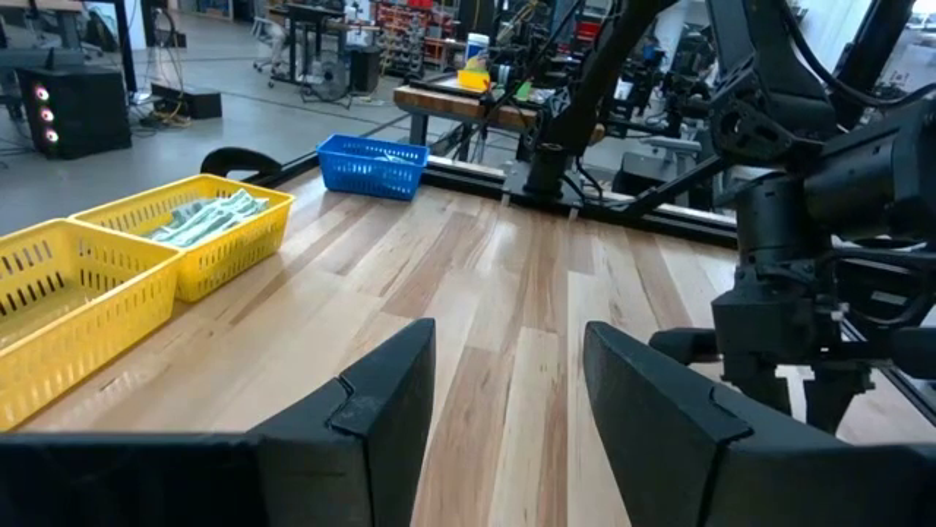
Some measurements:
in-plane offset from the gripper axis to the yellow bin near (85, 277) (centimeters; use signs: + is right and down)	-31, 8
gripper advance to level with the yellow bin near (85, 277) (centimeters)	24
